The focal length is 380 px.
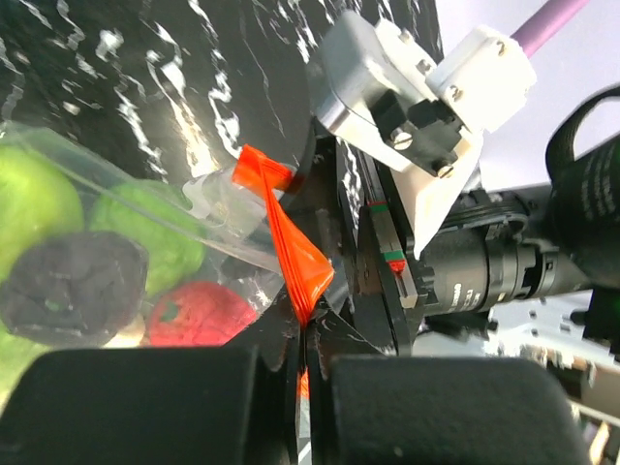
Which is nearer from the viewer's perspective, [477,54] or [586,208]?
[477,54]

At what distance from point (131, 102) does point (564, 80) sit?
57.3 centimetres

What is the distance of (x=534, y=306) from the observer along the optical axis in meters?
0.392

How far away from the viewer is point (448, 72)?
0.098m

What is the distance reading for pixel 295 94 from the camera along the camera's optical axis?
38.1 cm

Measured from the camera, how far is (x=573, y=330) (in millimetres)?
367

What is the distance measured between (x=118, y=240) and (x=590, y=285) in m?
0.247

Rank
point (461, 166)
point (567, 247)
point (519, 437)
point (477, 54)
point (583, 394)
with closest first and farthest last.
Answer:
point (519, 437), point (477, 54), point (461, 166), point (567, 247), point (583, 394)

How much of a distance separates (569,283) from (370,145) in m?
0.123

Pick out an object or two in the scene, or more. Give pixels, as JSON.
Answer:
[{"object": "green apple", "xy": [34, 199]}]

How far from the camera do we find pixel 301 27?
14.80 inches

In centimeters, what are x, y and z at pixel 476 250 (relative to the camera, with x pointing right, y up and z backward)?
(7.2, -0.6, -16.5)

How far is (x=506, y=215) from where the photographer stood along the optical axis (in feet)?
0.544

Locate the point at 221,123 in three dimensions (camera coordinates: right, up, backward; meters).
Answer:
(-0.078, 0.098, -0.328)

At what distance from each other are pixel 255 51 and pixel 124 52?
0.383 feet

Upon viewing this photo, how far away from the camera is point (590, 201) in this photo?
0.135 metres

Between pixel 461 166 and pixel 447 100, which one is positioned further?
pixel 461 166

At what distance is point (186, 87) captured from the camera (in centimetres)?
30.3
